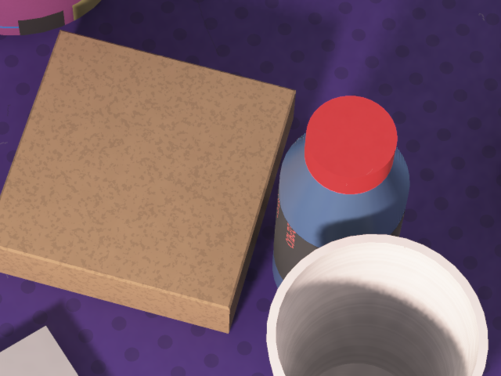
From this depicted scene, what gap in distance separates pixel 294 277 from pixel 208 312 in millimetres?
81

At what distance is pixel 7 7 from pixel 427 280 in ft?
0.677

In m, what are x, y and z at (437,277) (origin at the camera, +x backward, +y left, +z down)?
(-0.692, -0.062, 0.030)

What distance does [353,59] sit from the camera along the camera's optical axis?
0.821 metres

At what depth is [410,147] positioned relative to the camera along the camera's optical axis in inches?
31.71

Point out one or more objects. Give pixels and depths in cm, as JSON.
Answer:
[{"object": "bottle", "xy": [339, 182], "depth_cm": 68.1}]

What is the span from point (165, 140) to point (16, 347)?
95mm

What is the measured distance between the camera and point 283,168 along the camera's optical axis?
71.3cm

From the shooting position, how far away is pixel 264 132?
0.778 meters

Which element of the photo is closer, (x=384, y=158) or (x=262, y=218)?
(x=384, y=158)

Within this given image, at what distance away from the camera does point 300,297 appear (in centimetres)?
69.7

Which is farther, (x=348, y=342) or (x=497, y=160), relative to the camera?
(x=497, y=160)

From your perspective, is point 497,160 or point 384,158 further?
point 497,160

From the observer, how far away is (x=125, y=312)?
77.4cm

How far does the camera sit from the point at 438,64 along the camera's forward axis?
2.694 ft

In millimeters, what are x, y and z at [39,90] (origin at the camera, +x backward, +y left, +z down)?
(-784, 80, -37)

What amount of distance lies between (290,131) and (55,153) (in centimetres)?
9.5

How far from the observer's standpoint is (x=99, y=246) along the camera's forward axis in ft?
2.485
